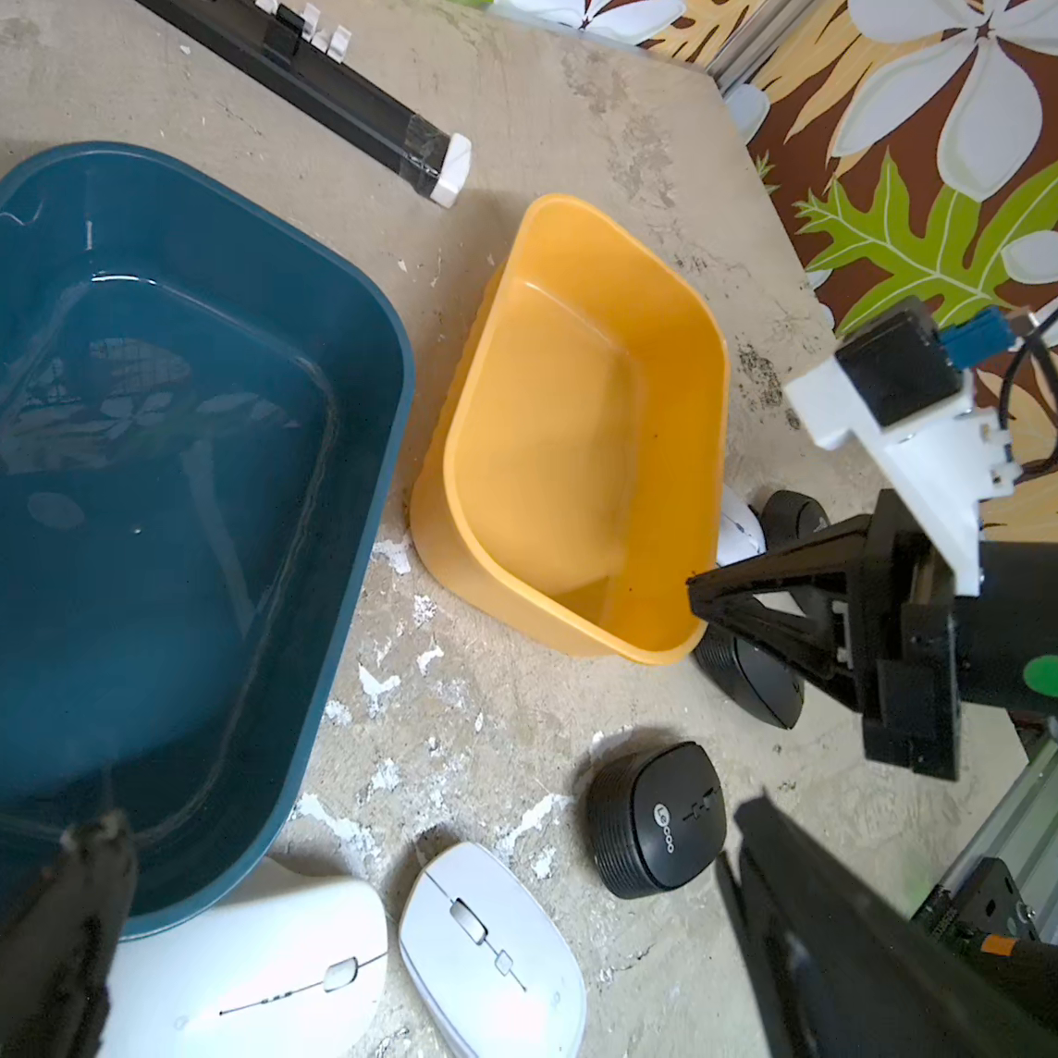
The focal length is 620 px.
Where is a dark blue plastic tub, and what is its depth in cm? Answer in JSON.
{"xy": [10, 608], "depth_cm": 23.1}
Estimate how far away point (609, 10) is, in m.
0.614
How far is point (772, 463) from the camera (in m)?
0.504
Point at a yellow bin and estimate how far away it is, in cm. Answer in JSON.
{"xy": [572, 477], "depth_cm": 38.6}
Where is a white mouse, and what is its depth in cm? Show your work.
Position in the image: (491, 963)
Opposite edges: (427, 1002), (554, 927)
Apparent span = sqrt((554 - 427)**2 + (1002 - 927)**2) = 147 px
True span ~ 5.9 cm
Depth = focal length * true span / apparent span = 620 * 5.9 / 147 = 24.9 cm
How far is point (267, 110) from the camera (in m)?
0.370
